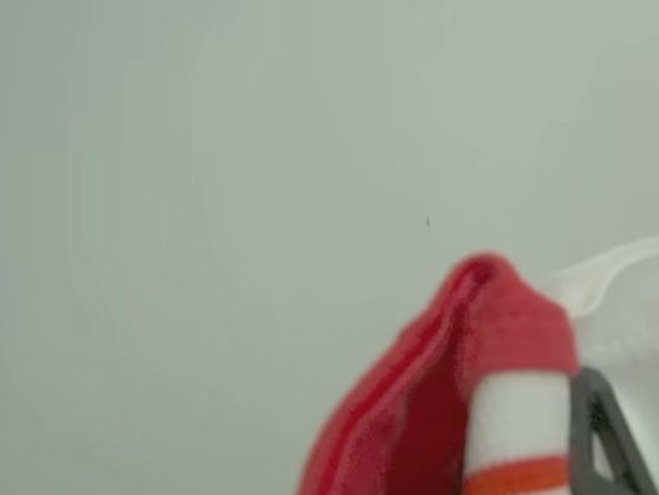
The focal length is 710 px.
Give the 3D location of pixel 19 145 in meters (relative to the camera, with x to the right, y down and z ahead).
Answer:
(-0.196, -0.064, 0.541)

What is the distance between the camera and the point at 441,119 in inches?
26.67

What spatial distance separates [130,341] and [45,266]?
0.262 feet

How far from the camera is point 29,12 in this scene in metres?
0.53

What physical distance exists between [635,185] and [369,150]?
36.3cm

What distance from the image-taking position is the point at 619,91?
768mm

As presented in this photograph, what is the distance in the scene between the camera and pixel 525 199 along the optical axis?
74.0cm

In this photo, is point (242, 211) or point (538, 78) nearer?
point (242, 211)

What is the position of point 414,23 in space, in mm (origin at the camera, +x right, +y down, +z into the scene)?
(76, -196, 645)

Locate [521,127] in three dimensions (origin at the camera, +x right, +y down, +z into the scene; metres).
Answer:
(0.194, -0.125, 0.718)

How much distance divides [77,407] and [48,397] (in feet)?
0.07

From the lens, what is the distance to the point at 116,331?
587 millimetres

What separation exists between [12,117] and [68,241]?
0.286 ft

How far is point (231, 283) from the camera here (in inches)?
24.40

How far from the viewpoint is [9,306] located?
1.817 ft

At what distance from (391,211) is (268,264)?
124mm

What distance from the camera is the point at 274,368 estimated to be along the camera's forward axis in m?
0.65

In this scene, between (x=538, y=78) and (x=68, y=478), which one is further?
(x=538, y=78)

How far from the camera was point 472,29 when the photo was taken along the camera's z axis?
672 mm

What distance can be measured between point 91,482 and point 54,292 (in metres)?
0.15
